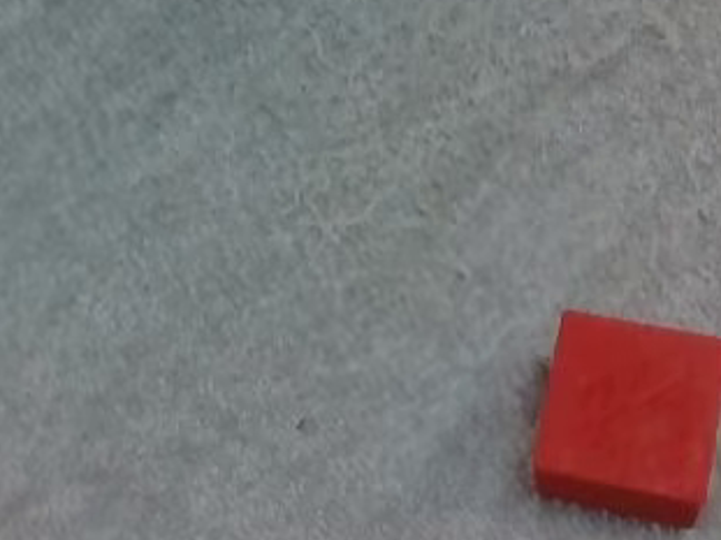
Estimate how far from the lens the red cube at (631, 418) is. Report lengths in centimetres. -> The camera is 32.4 cm from the red cube at (631, 418).
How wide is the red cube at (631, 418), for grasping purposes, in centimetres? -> It's about 4.0 cm across.
